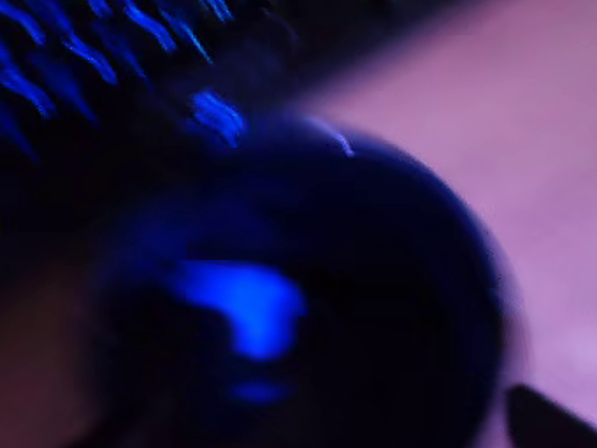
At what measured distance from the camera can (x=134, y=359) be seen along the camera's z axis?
0.15 m

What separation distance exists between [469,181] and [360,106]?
4.5cm

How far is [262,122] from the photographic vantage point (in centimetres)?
22.7

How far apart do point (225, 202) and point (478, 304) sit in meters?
0.06

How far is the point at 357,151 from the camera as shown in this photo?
6.34 inches

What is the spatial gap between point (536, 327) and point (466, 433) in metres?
0.11

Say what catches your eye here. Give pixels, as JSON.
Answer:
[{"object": "bright blue plastic capsule", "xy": [237, 310]}]

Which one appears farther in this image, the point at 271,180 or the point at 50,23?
the point at 50,23

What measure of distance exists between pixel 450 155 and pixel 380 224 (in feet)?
0.34

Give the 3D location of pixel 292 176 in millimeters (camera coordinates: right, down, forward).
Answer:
(-1, -10, 168)

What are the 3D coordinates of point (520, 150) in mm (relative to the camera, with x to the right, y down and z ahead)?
(77, -26, 276)

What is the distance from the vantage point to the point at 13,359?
0.22m

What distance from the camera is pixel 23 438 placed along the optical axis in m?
0.22

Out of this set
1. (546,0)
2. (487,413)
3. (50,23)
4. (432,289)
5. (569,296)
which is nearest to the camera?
(487,413)

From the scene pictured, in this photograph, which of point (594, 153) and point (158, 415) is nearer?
point (158, 415)

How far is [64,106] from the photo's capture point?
8.37 inches

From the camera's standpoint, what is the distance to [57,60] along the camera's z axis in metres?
0.21

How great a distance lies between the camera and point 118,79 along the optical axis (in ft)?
0.71
